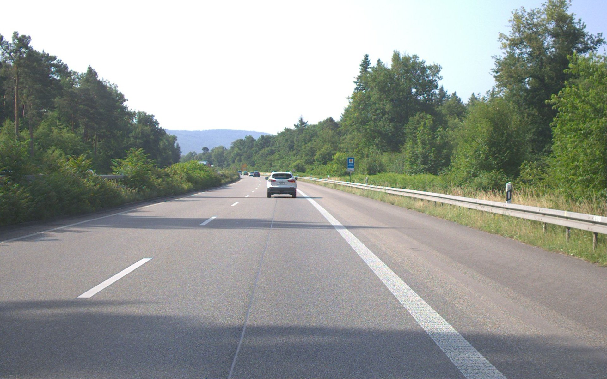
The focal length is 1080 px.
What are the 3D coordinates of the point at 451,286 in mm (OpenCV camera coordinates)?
(1987, 1324, 14301)

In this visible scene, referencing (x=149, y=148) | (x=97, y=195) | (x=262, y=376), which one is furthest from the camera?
(x=149, y=148)

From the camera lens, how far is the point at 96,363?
838 centimetres

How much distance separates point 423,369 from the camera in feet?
27.4

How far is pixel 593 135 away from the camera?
28.8m

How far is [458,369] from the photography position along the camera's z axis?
827 centimetres

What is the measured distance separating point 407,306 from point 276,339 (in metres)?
2.95

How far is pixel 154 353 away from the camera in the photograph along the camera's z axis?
884cm

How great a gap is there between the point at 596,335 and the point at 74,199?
25931 mm

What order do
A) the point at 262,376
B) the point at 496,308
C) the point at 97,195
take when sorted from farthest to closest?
the point at 97,195 → the point at 496,308 → the point at 262,376

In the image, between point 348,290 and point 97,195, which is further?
point 97,195

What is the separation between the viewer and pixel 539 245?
73.8 feet

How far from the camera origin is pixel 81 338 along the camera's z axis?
9691mm

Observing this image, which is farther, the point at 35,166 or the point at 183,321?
the point at 35,166

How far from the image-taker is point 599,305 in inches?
488

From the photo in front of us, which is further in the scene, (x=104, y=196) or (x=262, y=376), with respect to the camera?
(x=104, y=196)

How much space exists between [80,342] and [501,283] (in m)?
7.15

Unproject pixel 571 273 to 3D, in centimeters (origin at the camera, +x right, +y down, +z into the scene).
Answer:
(408, 132, 1639)

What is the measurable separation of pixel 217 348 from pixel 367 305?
11.2 feet

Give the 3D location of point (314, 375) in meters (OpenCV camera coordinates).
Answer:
(0.09, 1.40, 8.00)

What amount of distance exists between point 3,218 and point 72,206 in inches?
330

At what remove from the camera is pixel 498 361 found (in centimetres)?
871

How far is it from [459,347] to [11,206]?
19.0 meters
